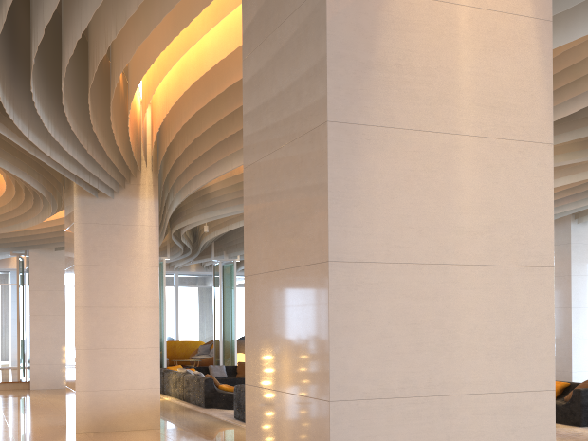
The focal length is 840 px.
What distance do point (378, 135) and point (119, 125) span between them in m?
7.63

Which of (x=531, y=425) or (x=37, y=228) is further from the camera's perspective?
(x=37, y=228)

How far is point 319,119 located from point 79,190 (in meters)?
9.56

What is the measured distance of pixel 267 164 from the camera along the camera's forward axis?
458 centimetres

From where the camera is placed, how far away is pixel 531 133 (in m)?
4.23

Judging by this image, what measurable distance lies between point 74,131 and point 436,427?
6.57 meters

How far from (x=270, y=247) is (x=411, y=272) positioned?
0.90 m

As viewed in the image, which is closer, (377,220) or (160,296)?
(377,220)

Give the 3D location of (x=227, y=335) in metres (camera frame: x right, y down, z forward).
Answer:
(-1.93, 3.31, 24.26)

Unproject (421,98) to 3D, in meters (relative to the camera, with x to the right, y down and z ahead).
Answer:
(0.60, -0.57, 4.02)

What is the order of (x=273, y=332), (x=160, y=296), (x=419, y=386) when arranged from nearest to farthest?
1. (x=419, y=386)
2. (x=273, y=332)
3. (x=160, y=296)

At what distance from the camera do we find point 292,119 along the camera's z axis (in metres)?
4.24

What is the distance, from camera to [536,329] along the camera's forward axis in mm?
4115

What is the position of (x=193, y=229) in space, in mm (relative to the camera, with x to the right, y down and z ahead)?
(-2429, 251, 20889)

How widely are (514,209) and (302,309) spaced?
117 centimetres

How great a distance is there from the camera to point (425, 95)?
403 centimetres

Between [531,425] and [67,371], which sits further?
[67,371]

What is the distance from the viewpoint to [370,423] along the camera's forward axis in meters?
3.73

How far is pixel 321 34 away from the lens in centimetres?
393

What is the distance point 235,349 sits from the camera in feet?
77.5

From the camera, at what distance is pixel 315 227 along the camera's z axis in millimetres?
3915

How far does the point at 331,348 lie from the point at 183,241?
16159 mm

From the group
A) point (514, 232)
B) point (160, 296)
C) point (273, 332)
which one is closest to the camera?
point (514, 232)
